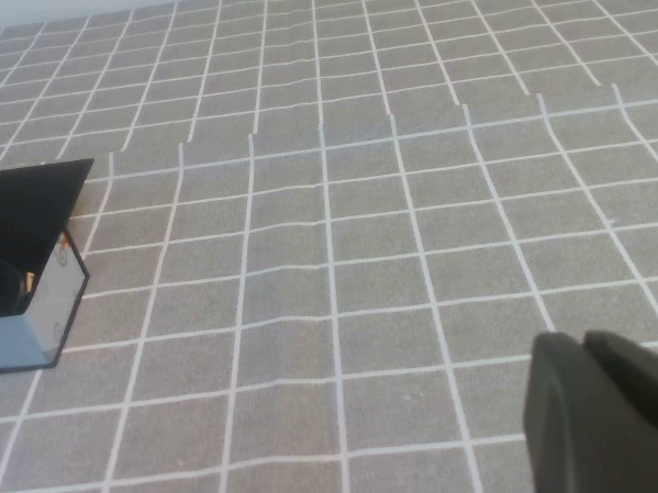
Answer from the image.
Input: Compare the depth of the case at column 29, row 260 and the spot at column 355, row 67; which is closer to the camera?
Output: case at column 29, row 260
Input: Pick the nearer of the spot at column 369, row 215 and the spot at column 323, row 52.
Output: spot at column 369, row 215
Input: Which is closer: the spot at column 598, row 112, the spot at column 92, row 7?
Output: spot at column 598, row 112
